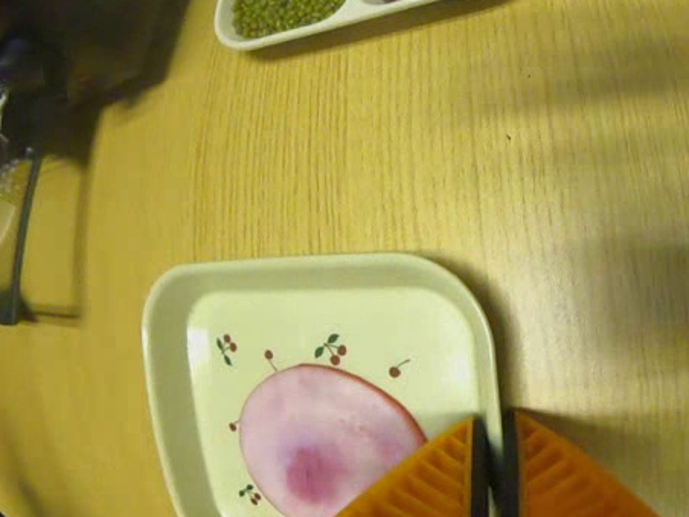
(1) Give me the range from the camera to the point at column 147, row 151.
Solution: 24.1cm
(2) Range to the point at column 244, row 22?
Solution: 19.5cm
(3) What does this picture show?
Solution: A gripper with orange ribbed fingers is at the edge of a pale, cherry-patterned tray holding a round pink slice that looks like meat, on a light wooden table with part of another dish holding small green beads or beans.
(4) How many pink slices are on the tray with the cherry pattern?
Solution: There is one pink slice on the tray.
